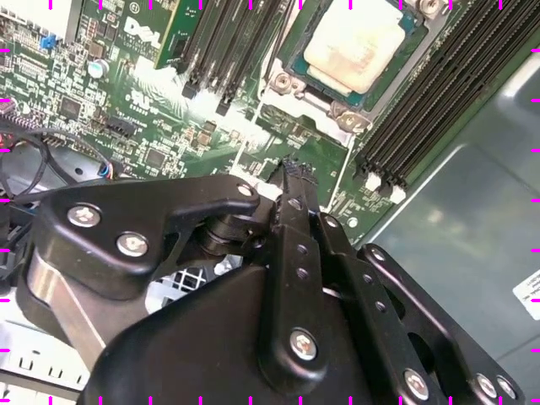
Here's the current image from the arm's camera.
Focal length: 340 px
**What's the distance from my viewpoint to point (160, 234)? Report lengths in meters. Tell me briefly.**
Relative to the camera, point (160, 234) sits at a depth of 0.077 m.

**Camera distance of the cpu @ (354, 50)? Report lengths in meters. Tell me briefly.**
In camera coordinates, the cpu @ (354, 50) has a depth of 0.177 m.

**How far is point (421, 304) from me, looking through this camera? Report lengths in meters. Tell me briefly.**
Measured from the camera, point (421, 304) is 0.102 m away.

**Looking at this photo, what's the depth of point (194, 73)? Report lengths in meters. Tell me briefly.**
Seen from the camera, point (194, 73) lies at a depth of 0.183 m.

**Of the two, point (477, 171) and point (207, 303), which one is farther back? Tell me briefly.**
Of point (477, 171) and point (207, 303), the one farther from the camera is point (477, 171).

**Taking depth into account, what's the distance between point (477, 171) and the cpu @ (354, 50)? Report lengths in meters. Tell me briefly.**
The estimated distance from the cpu @ (354, 50) to point (477, 171) is 0.097 m.

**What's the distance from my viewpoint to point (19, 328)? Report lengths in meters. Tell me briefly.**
The distance from the camera to point (19, 328) is 0.199 m.

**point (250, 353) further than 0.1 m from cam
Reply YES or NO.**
NO

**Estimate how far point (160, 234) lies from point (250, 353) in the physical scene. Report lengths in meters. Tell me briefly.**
Measured point to point, point (250, 353) and point (160, 234) are 0.033 m apart.

